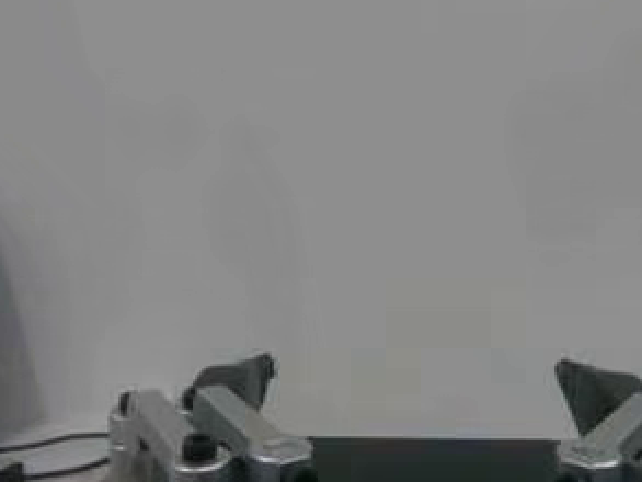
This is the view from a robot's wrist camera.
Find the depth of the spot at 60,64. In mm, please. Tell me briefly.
Along the camera's viewing axis, the spot at 60,64 is 738mm out.
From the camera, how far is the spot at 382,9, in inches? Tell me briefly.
The depth of the spot at 382,9 is 26.0in.
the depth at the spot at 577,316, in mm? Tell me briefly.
The spot at 577,316 sits 651mm from the camera.
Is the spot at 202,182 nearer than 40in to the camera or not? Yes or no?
Yes.
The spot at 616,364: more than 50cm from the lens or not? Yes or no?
Yes.
